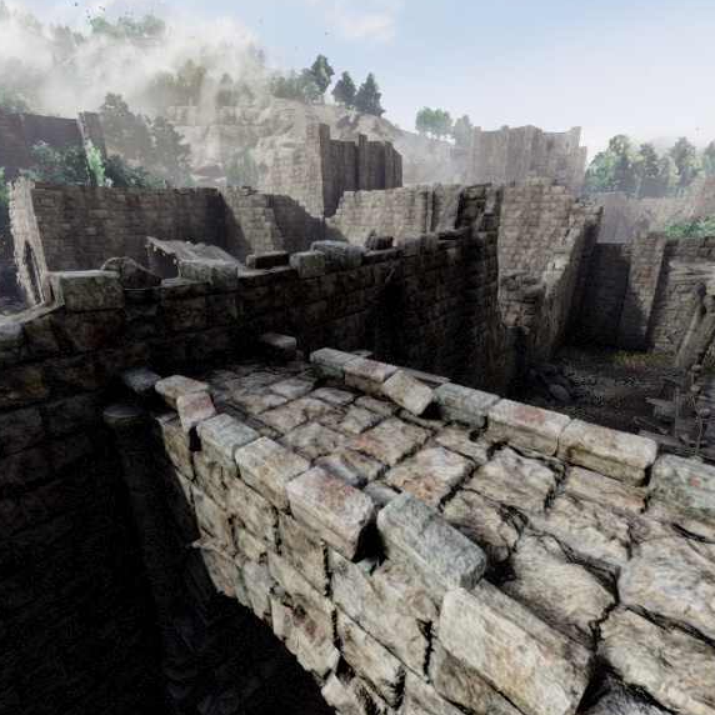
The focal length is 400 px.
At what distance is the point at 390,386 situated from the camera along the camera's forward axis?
3991mm

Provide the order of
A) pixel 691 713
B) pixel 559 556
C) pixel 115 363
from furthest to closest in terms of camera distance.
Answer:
pixel 115 363 > pixel 559 556 > pixel 691 713

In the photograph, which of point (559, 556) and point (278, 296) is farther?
point (278, 296)

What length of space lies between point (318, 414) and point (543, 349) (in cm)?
1810

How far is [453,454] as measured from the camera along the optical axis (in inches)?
126

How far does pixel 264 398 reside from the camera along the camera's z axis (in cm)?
421

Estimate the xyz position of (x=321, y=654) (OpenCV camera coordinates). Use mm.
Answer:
(-236, 1944, 2570)

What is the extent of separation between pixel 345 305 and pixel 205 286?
109 inches

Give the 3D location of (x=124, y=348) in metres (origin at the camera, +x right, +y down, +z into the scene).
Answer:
(-2.51, -0.10, 4.22)

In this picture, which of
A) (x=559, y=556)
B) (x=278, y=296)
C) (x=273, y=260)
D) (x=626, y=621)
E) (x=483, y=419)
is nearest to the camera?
(x=626, y=621)

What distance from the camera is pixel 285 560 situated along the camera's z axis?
109 inches

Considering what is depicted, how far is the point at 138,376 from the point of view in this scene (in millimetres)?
4088

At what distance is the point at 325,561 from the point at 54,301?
3804 millimetres

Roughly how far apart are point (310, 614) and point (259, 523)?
709mm

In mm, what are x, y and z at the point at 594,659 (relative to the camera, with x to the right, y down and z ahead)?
(960, 1227, 1630)

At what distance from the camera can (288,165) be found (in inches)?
1349

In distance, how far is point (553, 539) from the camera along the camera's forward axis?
2.37 metres

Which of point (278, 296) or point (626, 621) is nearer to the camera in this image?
point (626, 621)

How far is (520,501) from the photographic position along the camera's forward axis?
105 inches

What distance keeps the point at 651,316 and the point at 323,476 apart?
2657 centimetres

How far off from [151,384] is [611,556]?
13.0 ft

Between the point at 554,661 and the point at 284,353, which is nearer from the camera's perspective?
the point at 554,661

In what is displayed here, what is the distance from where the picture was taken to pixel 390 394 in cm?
395
